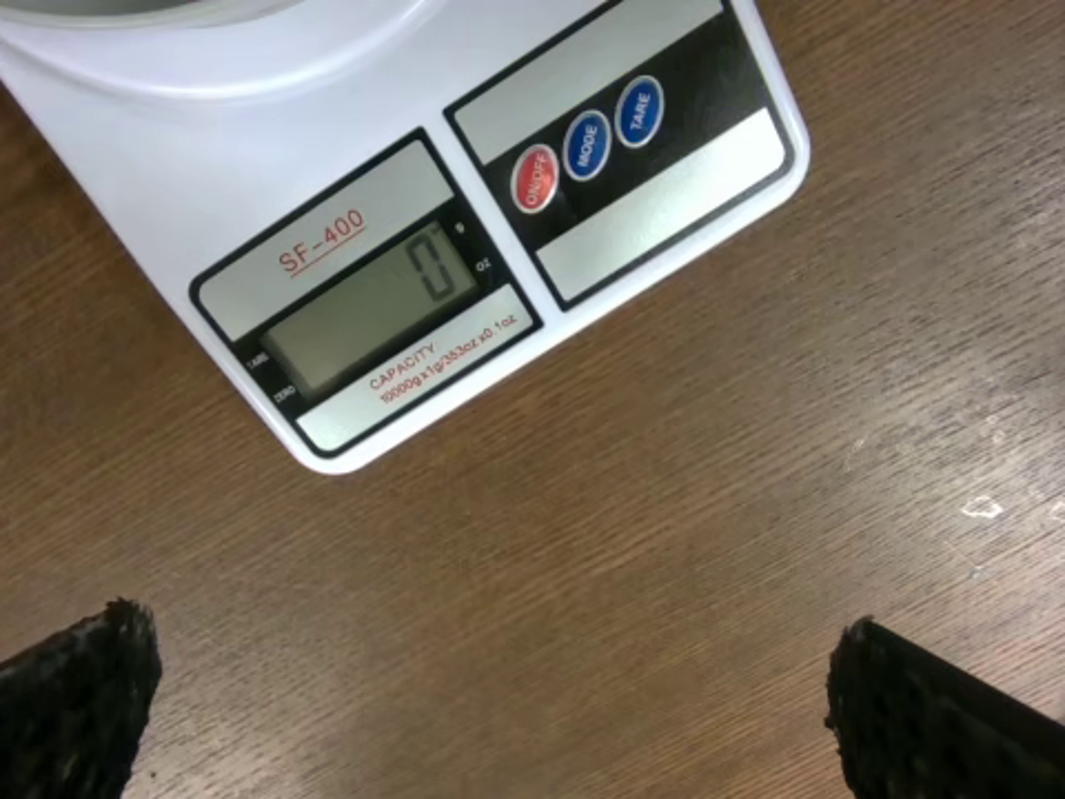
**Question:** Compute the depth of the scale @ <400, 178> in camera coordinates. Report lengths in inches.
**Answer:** Close to 6.6 in.

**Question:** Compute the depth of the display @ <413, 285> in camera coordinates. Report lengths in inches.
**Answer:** Close to 7.0 in.

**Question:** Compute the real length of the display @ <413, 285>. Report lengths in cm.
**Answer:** It's 5.1 cm long.

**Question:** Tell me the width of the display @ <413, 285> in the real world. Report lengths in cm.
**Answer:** Something like 1.8 cm.

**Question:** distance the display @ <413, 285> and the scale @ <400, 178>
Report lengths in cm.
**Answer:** That's roughly 2.5 cm.

